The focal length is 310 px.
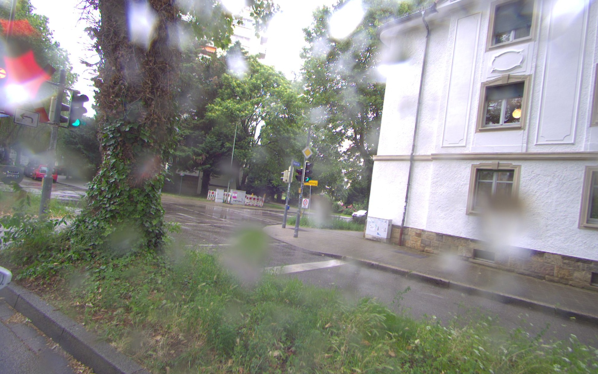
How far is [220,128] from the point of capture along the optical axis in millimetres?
33342

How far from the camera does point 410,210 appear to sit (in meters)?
13.4

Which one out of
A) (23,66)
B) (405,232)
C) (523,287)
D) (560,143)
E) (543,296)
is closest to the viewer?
(23,66)

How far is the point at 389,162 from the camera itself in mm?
14389

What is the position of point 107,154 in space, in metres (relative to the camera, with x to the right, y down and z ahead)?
(-23.80, -4.89, 37.91)

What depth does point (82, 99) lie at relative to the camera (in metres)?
7.05

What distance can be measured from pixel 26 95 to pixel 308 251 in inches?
320

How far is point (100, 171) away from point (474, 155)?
4394 cm

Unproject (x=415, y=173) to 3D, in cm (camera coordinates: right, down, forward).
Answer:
(501, -93, 1342)

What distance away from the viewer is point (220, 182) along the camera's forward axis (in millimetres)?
47645

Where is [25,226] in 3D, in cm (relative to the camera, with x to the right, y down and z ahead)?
(-614, 66, 686)

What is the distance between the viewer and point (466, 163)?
1164 cm

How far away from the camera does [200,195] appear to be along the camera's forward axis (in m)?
38.8

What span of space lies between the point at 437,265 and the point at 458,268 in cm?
63

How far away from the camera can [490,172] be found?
11.2m

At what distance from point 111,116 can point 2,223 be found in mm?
28082

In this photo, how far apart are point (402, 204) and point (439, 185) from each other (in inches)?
75.1

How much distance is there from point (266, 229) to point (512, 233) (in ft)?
32.9

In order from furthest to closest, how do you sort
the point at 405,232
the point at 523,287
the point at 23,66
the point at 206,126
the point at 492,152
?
the point at 206,126 > the point at 405,232 > the point at 492,152 > the point at 523,287 > the point at 23,66

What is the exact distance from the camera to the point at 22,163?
66.9 meters

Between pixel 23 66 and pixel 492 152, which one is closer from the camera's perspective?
pixel 23 66

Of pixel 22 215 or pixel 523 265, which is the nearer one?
pixel 22 215

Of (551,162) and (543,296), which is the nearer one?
(543,296)
